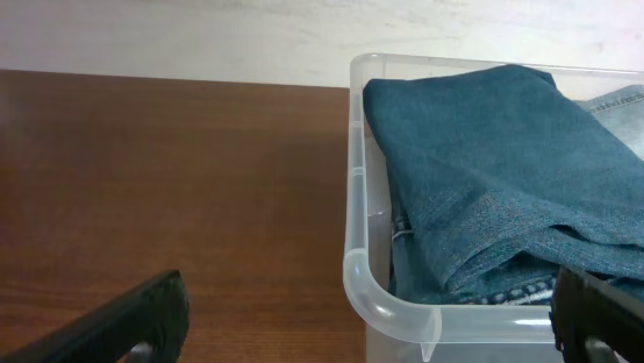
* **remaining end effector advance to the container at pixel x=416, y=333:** 1.8 cm
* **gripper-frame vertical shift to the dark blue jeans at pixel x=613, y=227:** down: 4.0 cm
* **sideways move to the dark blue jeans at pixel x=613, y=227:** right: 11.9 cm
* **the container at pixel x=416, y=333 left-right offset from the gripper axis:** right: 1.6 cm
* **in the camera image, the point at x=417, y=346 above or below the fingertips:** below
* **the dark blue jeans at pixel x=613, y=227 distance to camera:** 18.3 cm
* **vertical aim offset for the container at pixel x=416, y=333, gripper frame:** down: 3.9 cm
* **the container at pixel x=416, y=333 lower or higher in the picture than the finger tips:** lower
